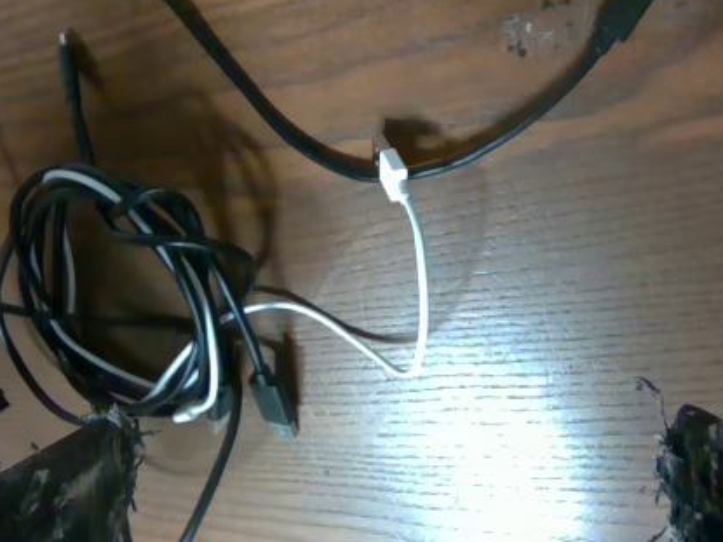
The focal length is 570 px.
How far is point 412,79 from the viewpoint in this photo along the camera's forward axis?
209 millimetres

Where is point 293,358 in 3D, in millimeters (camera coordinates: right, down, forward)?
(-31, 40, 260)

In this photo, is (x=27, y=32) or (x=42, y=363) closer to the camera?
(x=27, y=32)

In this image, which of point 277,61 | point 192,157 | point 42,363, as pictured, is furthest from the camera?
point 42,363

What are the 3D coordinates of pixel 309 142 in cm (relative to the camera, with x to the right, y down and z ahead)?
(-2.1, -5.2, 23.0)

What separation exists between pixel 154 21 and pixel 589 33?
0.576ft

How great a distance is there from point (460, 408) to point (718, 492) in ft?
0.553

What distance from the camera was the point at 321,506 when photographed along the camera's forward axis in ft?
0.911

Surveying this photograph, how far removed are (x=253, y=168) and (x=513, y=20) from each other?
0.118 meters

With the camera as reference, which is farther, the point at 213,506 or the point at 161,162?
the point at 213,506

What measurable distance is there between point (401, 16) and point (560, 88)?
2.48 inches

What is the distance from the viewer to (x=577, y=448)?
22.3 centimetres

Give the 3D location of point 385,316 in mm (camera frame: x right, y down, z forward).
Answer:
(11, 19, 239)

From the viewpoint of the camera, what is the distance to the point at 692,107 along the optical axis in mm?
179

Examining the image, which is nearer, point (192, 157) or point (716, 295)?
point (716, 295)

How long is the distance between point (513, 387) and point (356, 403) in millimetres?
71

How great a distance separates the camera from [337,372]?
0.254 m

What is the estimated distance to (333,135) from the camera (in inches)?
8.88

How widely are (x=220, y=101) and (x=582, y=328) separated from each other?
17.3cm

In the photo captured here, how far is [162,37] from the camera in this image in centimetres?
24.1

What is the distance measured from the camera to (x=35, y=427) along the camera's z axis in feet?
1.108

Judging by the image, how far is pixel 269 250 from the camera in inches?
9.85

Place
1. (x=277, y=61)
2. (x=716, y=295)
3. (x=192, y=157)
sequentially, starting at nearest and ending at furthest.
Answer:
(x=716, y=295) < (x=277, y=61) < (x=192, y=157)
